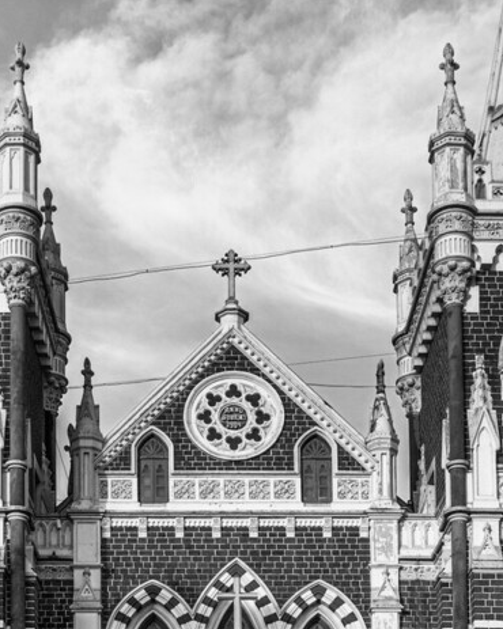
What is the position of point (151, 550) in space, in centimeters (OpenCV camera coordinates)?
(-198, 468, 3918)

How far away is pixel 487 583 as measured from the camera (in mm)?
37698

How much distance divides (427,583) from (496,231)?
7249 mm

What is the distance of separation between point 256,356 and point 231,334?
2.38 feet

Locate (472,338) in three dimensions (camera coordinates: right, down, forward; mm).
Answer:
(4409, 489, 39703)

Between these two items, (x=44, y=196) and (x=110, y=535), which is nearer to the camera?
(x=110, y=535)

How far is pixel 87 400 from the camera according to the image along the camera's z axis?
3998 centimetres

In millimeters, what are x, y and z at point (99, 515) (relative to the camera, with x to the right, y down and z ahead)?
(-3004, 3980, 39203)

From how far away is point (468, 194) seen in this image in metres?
40.4

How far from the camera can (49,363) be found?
146ft

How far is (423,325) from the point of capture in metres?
42.9

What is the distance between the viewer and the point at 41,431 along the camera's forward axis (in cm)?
4288

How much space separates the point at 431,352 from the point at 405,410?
427 cm

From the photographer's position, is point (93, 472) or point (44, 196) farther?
point (44, 196)

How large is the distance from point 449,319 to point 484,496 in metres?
3.73

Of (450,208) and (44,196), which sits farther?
(44,196)

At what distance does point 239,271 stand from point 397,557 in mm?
6911

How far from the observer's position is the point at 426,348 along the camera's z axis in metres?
43.7

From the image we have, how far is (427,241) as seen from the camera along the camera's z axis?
137 feet

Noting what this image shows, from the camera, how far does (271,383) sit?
133 feet

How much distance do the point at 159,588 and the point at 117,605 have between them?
0.89m
